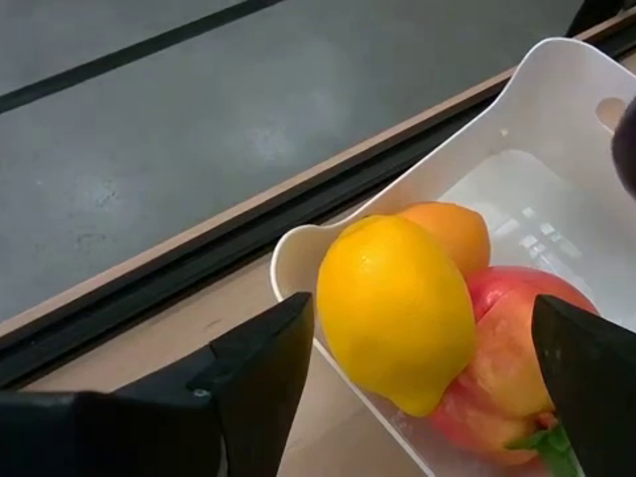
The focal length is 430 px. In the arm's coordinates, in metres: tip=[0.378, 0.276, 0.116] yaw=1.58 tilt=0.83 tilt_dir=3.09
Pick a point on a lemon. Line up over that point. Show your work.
Lemon: at (395, 316)
Where the gripper would land: (403, 341)
Error right in the picture ≈ -0.002 m
Error up in the picture ≈ 0.007 m
Picture right, in the arm's axes = (cos(yaw), sin(yaw)) = (cos(1.58), sin(1.58)) = (-0.009, 1.000)
Picture up, in the arm's axes = (-sin(yaw), cos(yaw)) = (-1.000, -0.009)
Move = error right · picture right + error up · picture up = -0.002 · (-0.009, 1.000) + 0.007 · (-1.000, -0.009) = (-0.007, -0.002) m
Goal = tip + move = (0.378, 0.276) + (-0.007, -0.002) = (0.371, 0.274) m
Distance to move = √((-0.007)² + (-0.002)²) = 0.007 m
Lined up before moving (within 0.02 m)? 0.007 < 0.02, so yes
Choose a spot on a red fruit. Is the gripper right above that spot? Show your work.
Red fruit: at (496, 408)
Where the gripper would land: (403, 341)
Error right in the picture ≈ 0.036 m
Error up in the picture ≈ -0.016 m
Picture right, in the arm's axes = (cos(yaw), sin(yaw)) = (cos(1.58), sin(1.58)) = (-0.009, 1.000)
Picture up, in the arm's axes = (-sin(yaw), cos(yaw)) = (-1.000, -0.009)
Move = error right · picture right + error up · picture up = 0.036 · (-0.009, 1.000) + (-0.016) · (-1.000, -0.009) = (0.016, 0.036) m
Goal = tip + move = (0.378, 0.276) + (0.016, 0.036) = (0.394, 0.312) m
Distance to move = √(0.016² + 0.036²) = 0.039 m
Lined up (within 0.02 m)? 0.039 ≥ 0.02, so no
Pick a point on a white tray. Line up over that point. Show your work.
White tray: at (522, 166)
Where the gripper would land: (403, 341)
Error right in the picture ≈ 0.093 m
Error up in the picture ≈ 0.139 m
Picture right, in the arm's axes = (cos(yaw), sin(yaw)) = (cos(1.58), sin(1.58)) = (-0.009, 1.000)
Picture up, in the arm's axes = (-sin(yaw), cos(yaw)) = (-1.000, -0.009)
Move = error right · picture right + error up · picture up = 0.093 · (-0.009, 1.000) + 0.139 · (-1.000, -0.009) = (-0.140, 0.092) m
Goal = tip + move = (0.378, 0.276) + (-0.140, 0.092) = (0.238, 0.368) m
Distance to move = √((-0.140)² + 0.092²) = 0.168 m
Lined up before moving (within 0.02 m)? 0.168 ≥ 0.02, so no
